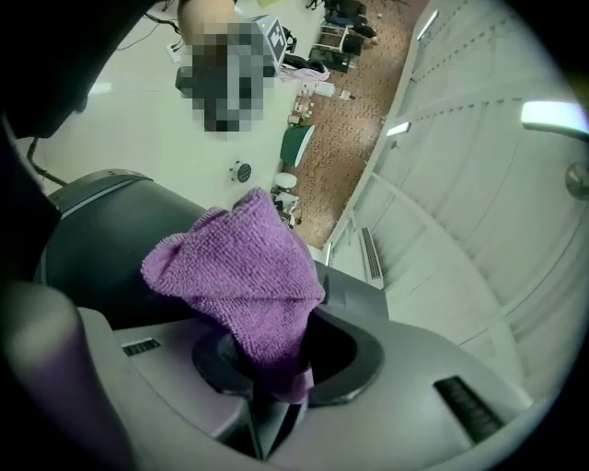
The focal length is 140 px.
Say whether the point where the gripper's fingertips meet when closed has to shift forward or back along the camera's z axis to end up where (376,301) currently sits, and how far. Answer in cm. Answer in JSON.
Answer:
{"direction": "forward", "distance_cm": 9.0}

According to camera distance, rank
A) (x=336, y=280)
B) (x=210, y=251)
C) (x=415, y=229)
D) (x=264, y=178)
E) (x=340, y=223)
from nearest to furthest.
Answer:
1. (x=210, y=251)
2. (x=336, y=280)
3. (x=415, y=229)
4. (x=264, y=178)
5. (x=340, y=223)

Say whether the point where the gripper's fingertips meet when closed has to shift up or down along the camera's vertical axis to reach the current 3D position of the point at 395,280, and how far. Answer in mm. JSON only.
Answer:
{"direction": "down", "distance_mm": 553}

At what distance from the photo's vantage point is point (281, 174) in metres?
3.843

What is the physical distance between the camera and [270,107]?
6.519ft

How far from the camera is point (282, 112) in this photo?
7.867 feet

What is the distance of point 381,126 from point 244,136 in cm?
325.5

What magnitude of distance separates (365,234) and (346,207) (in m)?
1.775

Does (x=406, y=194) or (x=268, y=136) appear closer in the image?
(x=406, y=194)

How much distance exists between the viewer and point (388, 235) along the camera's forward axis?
83.16 inches

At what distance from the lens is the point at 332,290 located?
175 mm

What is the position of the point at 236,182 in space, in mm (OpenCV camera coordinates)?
(-983, -945, 2335)

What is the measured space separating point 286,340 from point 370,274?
1.992 meters

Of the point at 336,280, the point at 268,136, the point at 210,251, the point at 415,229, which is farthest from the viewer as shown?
the point at 268,136

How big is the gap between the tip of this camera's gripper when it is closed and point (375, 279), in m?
1.915

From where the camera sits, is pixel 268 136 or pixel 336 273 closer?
pixel 336 273

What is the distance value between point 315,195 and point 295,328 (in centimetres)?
436.2

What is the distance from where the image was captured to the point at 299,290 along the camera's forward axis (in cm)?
7.9

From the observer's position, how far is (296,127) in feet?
9.745

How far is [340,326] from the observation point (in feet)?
0.218

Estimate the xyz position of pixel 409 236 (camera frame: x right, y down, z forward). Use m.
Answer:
(1.631, 0.028, 1.596)

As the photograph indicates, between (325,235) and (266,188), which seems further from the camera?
(325,235)

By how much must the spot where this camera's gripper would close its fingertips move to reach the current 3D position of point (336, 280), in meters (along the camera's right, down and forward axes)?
(0.074, 0.014, 0.090)

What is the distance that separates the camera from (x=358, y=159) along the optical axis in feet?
10.659

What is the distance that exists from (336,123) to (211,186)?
3.306 meters

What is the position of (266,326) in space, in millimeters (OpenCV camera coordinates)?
(-15, 53, 72)

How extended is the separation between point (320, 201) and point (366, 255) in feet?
8.579
